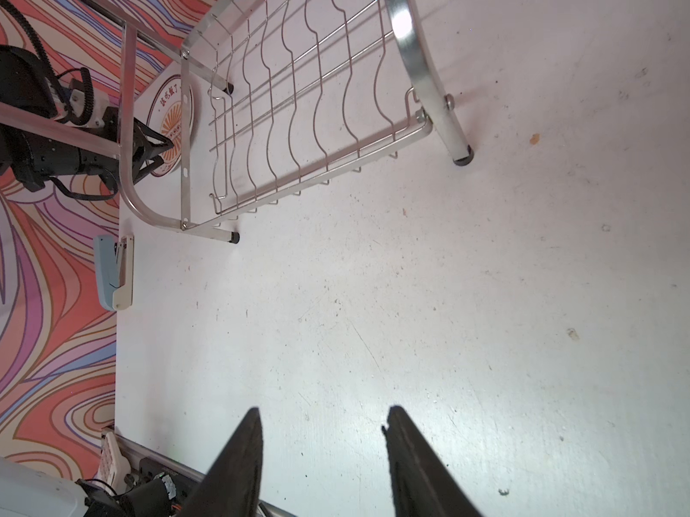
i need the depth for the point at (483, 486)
23.6 cm
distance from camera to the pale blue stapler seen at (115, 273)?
56.3 cm
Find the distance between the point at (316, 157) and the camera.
34.5 cm
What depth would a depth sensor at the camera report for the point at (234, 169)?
42.5 cm
